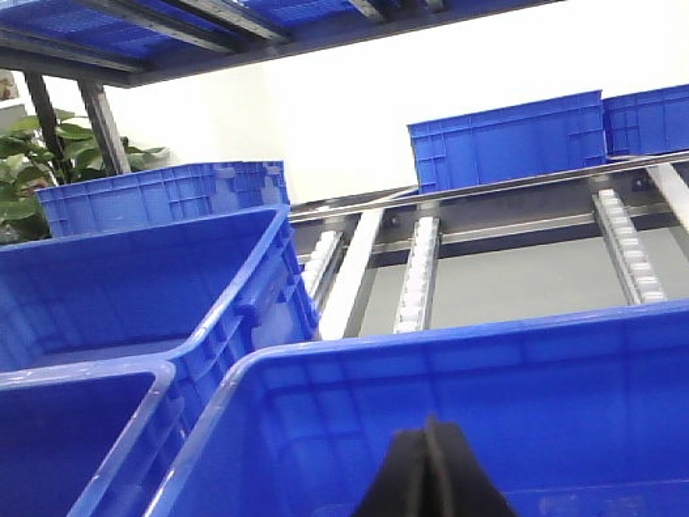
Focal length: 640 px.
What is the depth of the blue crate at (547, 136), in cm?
130.4
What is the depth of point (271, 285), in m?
0.657
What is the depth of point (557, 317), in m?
0.439
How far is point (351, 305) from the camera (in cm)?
82.8
